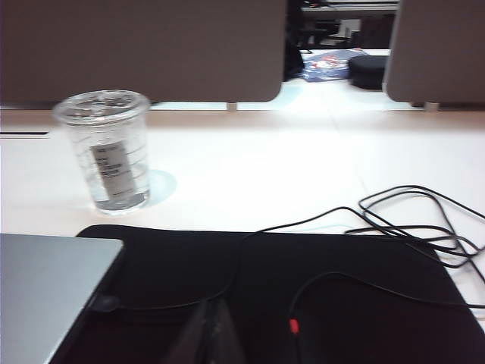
From what you can see, is the cup at [103, 121] too wide to fit between fingers opened to 0.04 m?
1) No 2) Yes
Answer: 2) Yes
Within the camera frame, is the laptop at [53, 274] situated up or down from the cup at [103, 121]?
1) down 2) up
Answer: 1) down
In which direction, left or right, would the laptop at [53, 274] need to slide to be horizontally centred in this wrist-camera image?
1) left 2) right
Answer: 2) right
Tell me which way the cup at [103, 121] should move sideways to be centred in the frame.
1) right 2) left
Answer: 1) right
